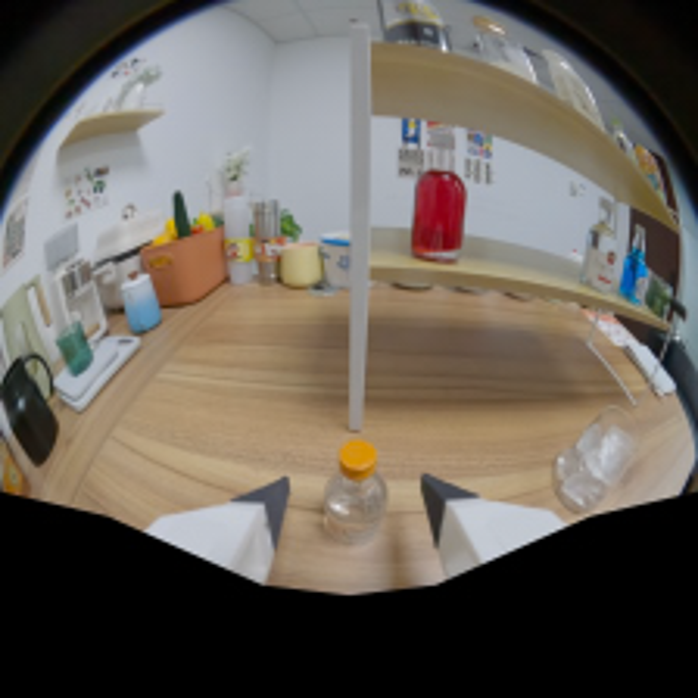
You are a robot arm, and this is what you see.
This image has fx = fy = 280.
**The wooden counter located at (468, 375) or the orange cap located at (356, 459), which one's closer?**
orange cap

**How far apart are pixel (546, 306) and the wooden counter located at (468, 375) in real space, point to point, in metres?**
0.425

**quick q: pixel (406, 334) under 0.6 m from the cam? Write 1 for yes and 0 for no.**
1

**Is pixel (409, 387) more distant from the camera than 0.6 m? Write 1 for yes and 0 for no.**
0

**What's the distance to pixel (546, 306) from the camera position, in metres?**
0.540

